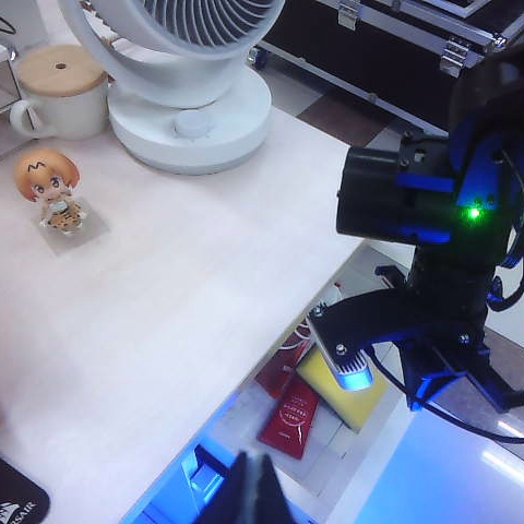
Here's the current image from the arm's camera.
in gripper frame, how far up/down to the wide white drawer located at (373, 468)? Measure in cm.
29.9 cm down
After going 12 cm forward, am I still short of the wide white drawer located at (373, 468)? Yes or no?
yes
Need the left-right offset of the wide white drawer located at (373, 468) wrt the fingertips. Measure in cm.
7.1 cm right
